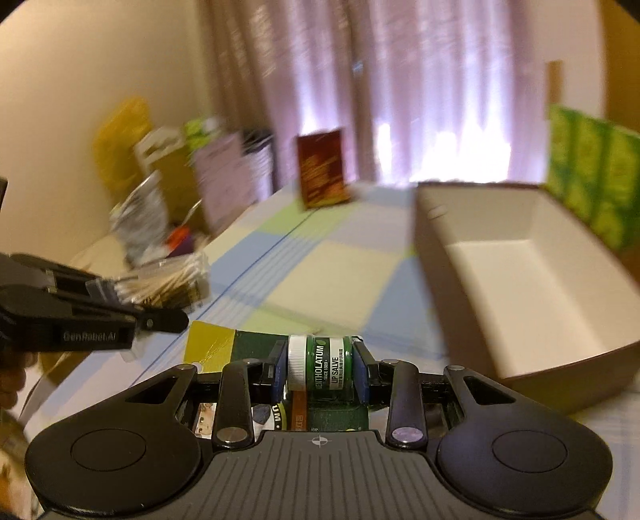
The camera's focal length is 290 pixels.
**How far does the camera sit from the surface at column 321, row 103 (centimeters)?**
135.6

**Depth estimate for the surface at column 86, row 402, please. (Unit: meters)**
0.273

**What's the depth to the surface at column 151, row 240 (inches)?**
41.3

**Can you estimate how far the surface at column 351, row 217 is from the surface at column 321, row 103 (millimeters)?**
1105

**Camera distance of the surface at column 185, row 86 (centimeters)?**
148.5

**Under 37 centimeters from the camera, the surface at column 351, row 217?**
no

